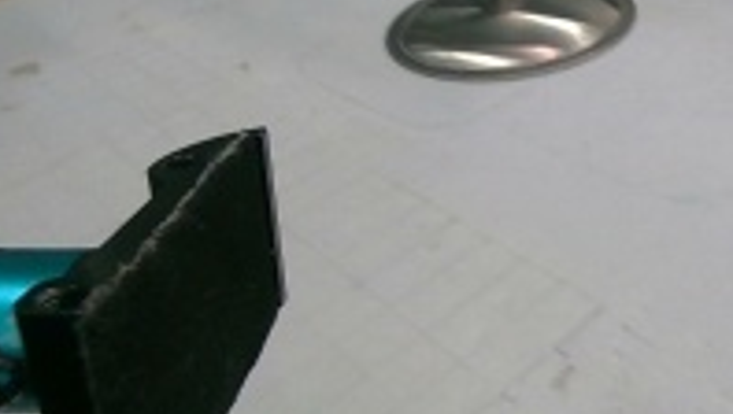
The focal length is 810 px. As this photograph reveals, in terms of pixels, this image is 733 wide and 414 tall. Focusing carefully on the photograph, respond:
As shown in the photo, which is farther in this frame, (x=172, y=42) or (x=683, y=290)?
(x=172, y=42)

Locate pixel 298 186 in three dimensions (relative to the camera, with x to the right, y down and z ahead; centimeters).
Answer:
(-2.9, -1.0, 37.0)

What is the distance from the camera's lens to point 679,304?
10.15 inches

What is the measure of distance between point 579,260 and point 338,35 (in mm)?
264

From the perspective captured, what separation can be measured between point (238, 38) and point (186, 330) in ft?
1.52

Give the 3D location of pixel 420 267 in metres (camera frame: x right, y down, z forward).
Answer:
(0.021, 0.023, 0.305)

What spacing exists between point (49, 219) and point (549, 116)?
232mm

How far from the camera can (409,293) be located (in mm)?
295

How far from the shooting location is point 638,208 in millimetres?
302

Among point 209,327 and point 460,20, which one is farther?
point 460,20

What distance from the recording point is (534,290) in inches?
11.03

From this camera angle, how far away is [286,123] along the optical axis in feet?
1.38

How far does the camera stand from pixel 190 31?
21.85 inches

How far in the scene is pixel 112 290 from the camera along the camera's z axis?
0.07 metres

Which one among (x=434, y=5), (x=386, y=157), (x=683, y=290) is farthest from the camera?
(x=434, y=5)

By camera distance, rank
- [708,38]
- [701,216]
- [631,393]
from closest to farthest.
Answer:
[631,393]
[701,216]
[708,38]

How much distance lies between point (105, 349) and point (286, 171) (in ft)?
1.03

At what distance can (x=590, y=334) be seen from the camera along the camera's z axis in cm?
25.7

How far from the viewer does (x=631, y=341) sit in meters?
0.25

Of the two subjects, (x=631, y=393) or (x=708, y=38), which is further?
(x=708, y=38)

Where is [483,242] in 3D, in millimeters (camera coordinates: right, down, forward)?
(45, 13, 308)

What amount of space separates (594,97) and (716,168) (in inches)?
3.22

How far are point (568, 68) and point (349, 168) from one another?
127 mm
